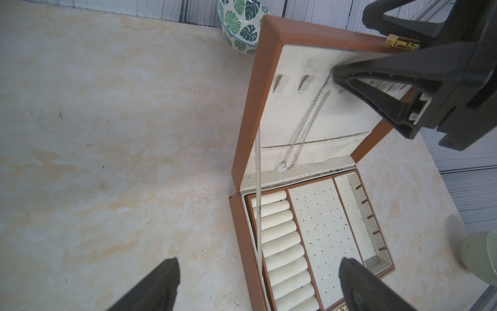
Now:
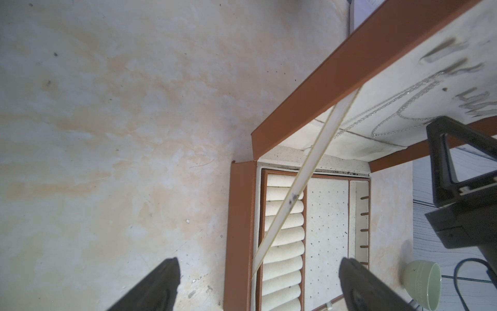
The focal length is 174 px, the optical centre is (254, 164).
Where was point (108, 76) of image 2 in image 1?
[133, 167]
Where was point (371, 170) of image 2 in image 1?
[355, 161]
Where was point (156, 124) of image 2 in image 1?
[168, 186]
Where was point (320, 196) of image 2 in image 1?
[306, 200]
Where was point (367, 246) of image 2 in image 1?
[379, 231]
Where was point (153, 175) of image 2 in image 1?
[173, 223]
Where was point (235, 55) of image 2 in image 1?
[212, 118]
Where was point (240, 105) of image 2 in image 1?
[225, 151]
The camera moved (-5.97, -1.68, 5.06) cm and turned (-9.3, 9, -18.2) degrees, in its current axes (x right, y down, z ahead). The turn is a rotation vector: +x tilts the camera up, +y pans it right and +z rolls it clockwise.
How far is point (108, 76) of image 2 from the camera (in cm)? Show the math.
Same point in image 1: (133, 167)
Lens distortion: small, but non-square pixels can throw off triangulation
Depth ≈ 15.8 cm
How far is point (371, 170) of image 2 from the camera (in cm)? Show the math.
Same point in image 1: (355, 161)
Lens distortion: small
Without the rotation = (355, 161) rotated by (9.3, -9, 18.2) degrees = (322, 160)
Disparity in x = 322 - 371 = -49 px
Pixels from centre = 322 - 254 = 68 px
Depth = (focal length · move right - pixels from centre · move ahead) / disparity = (174 · (-5.97) - 68 · 5.06) / (-49) = (-1038.78 - 344.08) / (-49) = -1382.86 / (-49) = 28.2 cm
